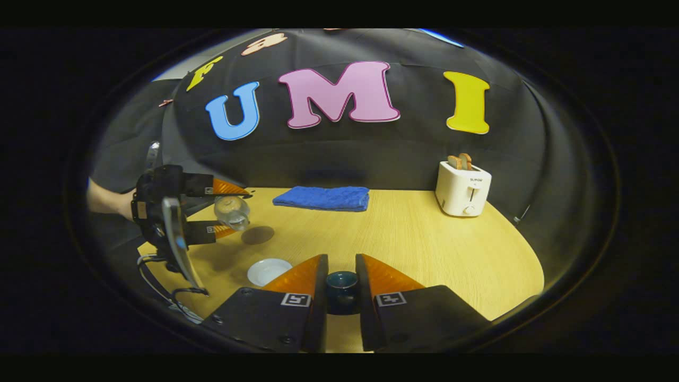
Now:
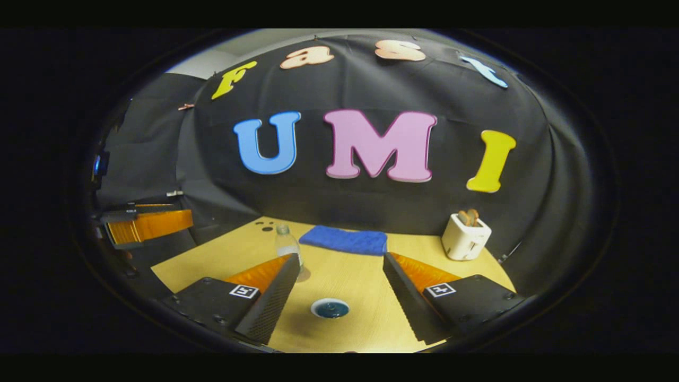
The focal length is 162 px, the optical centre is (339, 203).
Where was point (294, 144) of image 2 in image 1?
[256, 107]
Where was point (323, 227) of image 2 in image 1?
[301, 188]
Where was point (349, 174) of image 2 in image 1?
[310, 123]
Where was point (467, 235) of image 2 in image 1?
[460, 178]
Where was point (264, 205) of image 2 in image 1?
[247, 176]
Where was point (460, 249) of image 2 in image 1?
[457, 199]
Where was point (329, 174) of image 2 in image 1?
[291, 126]
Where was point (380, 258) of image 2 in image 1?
[356, 214]
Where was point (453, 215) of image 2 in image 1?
[442, 162]
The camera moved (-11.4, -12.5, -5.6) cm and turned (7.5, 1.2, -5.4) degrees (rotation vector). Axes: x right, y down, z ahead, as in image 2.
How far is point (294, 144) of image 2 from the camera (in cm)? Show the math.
Same point in image 1: (256, 107)
Lens distortion: too large to triangulate
Depth by eye ≈ 51.8 cm
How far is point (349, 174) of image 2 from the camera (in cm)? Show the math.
Same point in image 1: (310, 123)
Lens distortion: too large to triangulate
Depth by eye ≈ 54.8 cm
